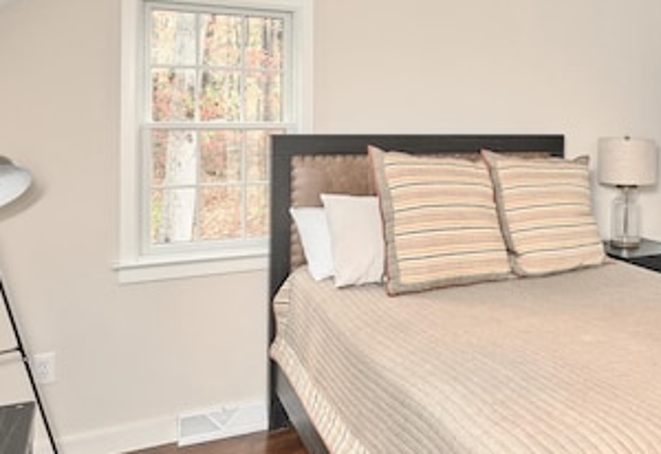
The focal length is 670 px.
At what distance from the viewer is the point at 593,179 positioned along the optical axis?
12.6 ft

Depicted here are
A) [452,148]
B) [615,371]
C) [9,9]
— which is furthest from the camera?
[452,148]

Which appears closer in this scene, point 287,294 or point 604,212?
point 287,294

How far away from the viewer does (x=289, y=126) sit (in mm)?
3297

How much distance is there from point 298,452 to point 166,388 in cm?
66

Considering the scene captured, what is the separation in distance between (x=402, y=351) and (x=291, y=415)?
1066 millimetres

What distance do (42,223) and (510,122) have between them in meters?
2.32

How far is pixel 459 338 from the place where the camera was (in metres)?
2.03

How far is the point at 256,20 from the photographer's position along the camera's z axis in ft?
10.7

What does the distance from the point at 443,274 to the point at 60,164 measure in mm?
1639

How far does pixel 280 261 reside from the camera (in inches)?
126

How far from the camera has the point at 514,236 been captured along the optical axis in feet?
9.44

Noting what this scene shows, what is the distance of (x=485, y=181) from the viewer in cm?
296

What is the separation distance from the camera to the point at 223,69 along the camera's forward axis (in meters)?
3.23

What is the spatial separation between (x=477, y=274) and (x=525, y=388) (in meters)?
1.16

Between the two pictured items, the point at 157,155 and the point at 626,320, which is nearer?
the point at 626,320

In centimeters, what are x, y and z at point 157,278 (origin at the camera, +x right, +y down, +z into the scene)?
(-73, 22, 315)

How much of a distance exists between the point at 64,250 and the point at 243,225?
744 millimetres

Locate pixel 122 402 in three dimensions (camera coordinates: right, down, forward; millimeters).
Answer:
(-867, 755, 3161)

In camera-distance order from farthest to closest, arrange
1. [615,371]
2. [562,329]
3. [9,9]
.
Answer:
[9,9] > [562,329] > [615,371]

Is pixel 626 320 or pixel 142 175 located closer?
pixel 626 320

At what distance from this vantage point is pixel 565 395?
153 cm

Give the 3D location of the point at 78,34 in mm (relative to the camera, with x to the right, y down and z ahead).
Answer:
(-1004, -798, 2959)
